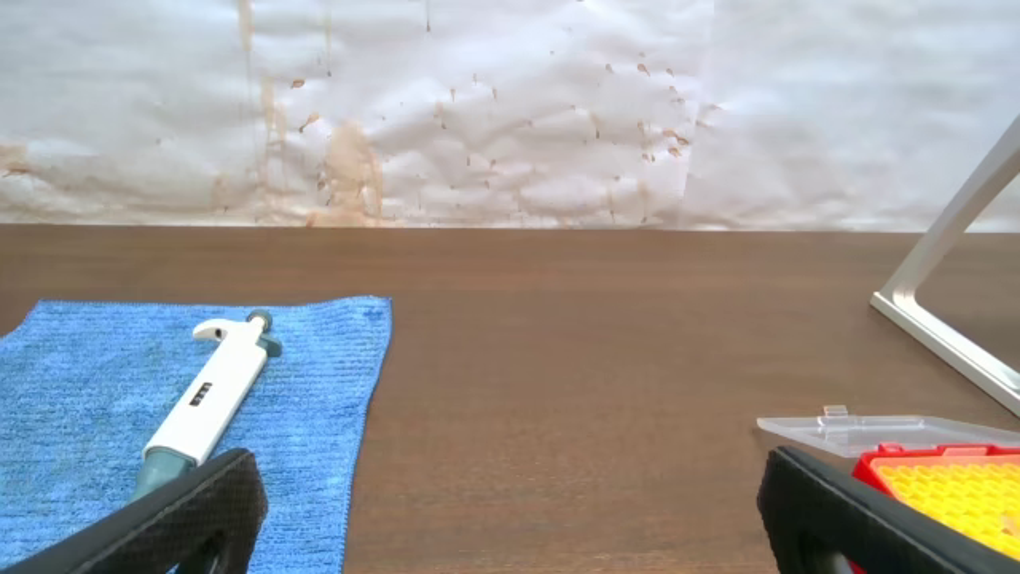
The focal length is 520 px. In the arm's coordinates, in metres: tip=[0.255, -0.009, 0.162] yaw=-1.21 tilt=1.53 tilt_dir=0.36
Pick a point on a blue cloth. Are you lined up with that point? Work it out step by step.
Blue cloth: at (101, 359)
Spot straight below the gripper: below the image
Error right in the image ≈ -0.302 m
Error up in the image ≈ 0.220 m
Image right, in the arm's axes = (cos(yaw), sin(yaw)) = (cos(-1.21), sin(-1.21)) = (0.353, -0.936)
Image up, in the arm's axes = (-sin(yaw), cos(yaw)) = (0.936, 0.353)
Move = error right × image right + error up × image up = -0.302 × (0.353, -0.936) + 0.220 × (0.936, 0.353) = (0.099, 0.360) m
New position = tip + move = (0.255, -0.009) + (0.099, 0.360) = (0.354, 0.351) m
Length of the move = √(0.099² + 0.360²) = 0.373 m
Lined up (within 0.02 m)? 0.373 ≥ 0.02, so no
